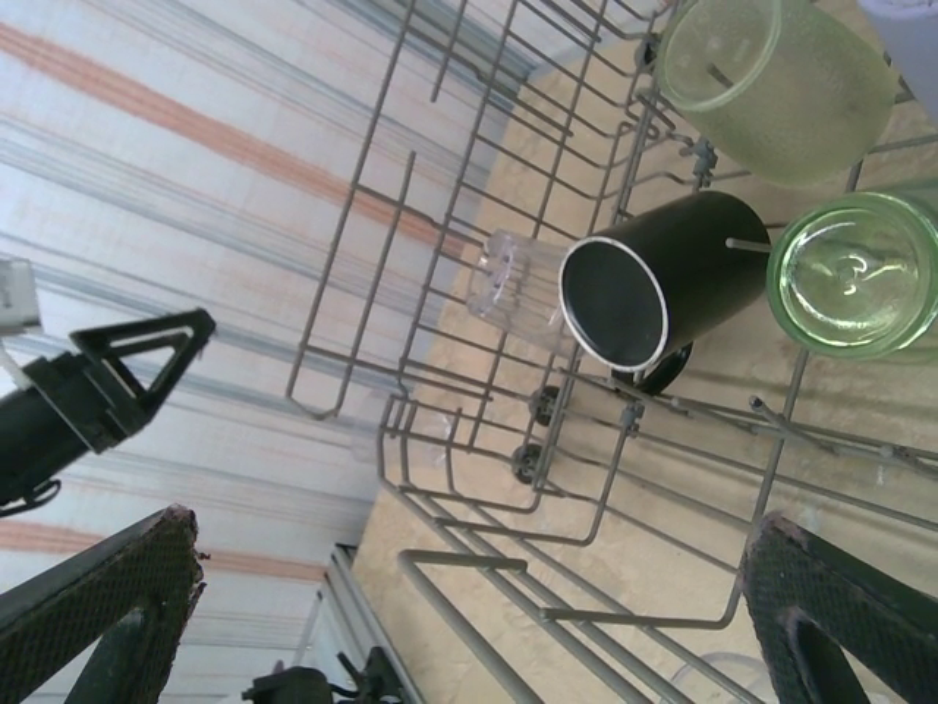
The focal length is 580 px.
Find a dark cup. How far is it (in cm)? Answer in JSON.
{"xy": [655, 279], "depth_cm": 28.8}
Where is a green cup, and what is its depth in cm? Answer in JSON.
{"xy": [852, 289], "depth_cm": 21.7}
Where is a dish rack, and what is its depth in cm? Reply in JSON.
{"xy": [479, 487], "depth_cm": 58.2}
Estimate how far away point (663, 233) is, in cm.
30.4
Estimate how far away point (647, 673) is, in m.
0.22
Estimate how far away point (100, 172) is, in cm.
65.0
